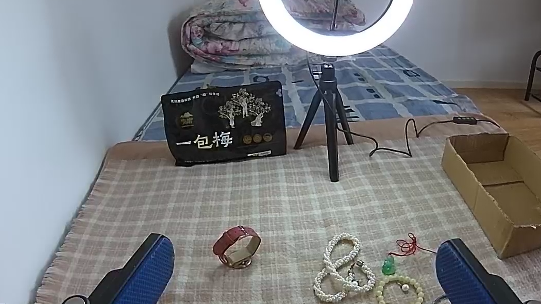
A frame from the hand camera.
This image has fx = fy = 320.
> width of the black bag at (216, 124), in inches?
5.7 in
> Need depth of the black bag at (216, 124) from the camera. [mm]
595 mm
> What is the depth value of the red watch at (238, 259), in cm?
39.9 cm
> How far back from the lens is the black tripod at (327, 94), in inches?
22.1 in
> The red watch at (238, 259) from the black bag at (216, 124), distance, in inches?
11.3 in
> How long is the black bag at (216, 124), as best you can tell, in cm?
23.5 cm
